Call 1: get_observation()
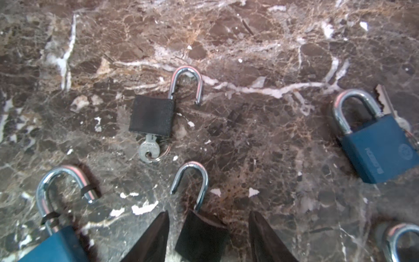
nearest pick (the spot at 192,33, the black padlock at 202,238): the black padlock at 202,238
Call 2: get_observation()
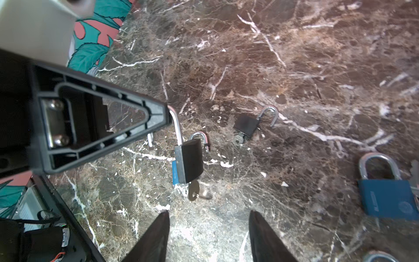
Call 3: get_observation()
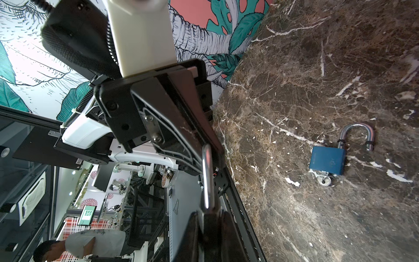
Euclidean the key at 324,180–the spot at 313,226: 7.3 cm
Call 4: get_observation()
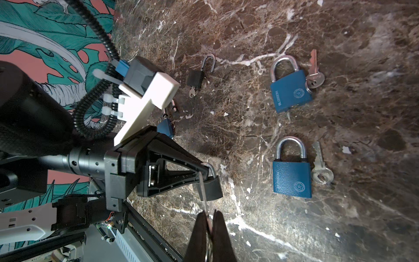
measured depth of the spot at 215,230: 7.3 cm
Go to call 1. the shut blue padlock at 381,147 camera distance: 10.0 cm
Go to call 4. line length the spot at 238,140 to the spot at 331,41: 14.9 cm
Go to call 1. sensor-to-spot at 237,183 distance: 11.5 cm
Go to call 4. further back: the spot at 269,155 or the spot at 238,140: the spot at 238,140
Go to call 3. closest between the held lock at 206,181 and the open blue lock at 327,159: the held lock
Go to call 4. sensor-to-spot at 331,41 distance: 15.8 cm
